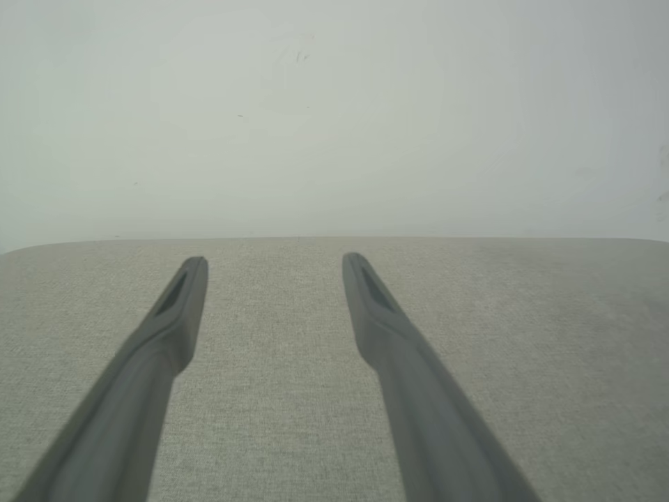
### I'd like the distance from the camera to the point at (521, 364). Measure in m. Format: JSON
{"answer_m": 0.296}

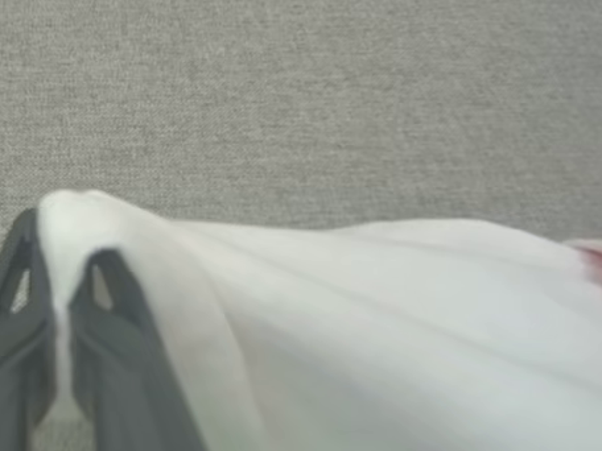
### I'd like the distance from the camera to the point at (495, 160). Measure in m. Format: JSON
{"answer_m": 0.210}

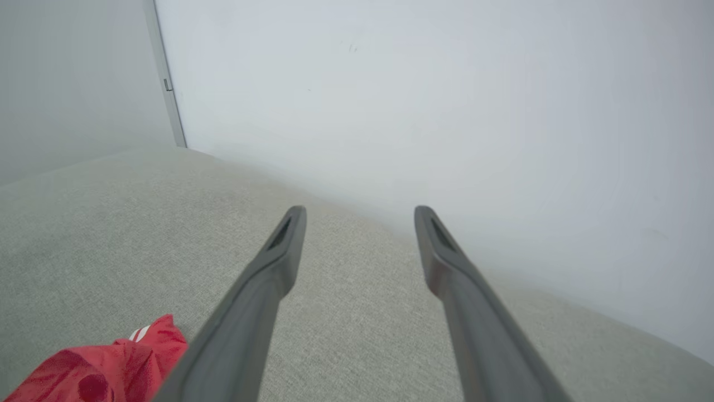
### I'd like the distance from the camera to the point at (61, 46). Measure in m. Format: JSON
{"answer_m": 0.626}

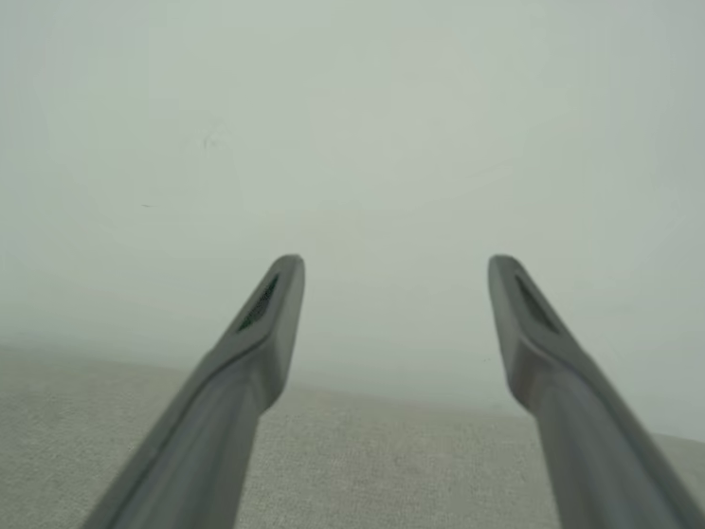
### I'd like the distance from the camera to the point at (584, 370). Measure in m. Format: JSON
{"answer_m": 0.075}

